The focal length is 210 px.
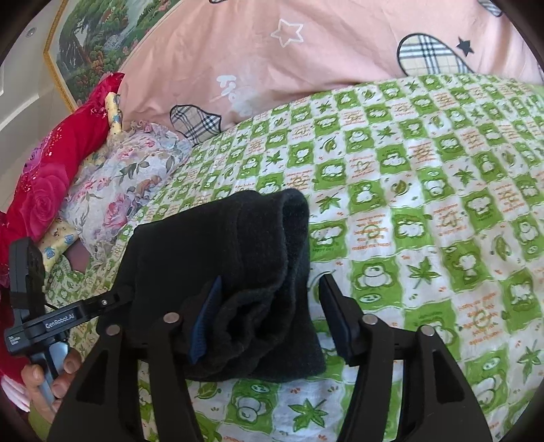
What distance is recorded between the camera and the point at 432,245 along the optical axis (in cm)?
12.8

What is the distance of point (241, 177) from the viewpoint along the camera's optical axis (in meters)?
0.295

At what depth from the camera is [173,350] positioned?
0.061 m

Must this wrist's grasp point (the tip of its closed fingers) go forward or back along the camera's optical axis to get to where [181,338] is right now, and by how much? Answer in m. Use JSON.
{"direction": "back", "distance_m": 0.061}

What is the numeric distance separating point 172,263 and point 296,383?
124mm

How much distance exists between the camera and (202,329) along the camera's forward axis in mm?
78

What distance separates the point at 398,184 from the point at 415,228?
0.176 feet

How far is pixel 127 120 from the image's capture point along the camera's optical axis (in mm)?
454

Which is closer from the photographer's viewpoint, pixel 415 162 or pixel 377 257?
pixel 377 257

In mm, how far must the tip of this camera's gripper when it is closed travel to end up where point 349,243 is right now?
76

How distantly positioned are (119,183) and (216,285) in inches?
19.08

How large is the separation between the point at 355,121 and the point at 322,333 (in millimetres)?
260

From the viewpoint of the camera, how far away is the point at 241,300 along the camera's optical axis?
9.8cm

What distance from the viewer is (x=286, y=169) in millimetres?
262

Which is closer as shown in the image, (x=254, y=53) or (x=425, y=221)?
(x=425, y=221)

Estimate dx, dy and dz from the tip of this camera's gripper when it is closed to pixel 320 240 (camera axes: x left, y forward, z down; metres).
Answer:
(-0.043, 0.048, -0.023)

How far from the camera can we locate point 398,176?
0.182 metres

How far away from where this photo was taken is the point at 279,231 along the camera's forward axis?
10.9 centimetres

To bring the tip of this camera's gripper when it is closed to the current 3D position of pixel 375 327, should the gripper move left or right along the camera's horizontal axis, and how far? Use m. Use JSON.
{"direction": "right", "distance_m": 0.039}

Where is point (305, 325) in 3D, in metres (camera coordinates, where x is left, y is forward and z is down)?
(-0.020, 0.106, 0.056)

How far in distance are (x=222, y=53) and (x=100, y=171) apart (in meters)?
0.427

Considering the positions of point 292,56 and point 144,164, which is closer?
point 292,56

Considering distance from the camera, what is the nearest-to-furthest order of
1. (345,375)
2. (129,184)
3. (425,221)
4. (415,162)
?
(345,375)
(425,221)
(415,162)
(129,184)

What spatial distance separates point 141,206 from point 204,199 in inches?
9.50

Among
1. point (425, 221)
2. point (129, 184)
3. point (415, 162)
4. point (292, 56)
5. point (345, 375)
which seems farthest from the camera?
point (129, 184)

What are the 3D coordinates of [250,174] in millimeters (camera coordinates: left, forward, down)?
(27, 288, -69)

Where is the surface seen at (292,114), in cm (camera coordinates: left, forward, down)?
(-3.8, 32.0, -18.7)
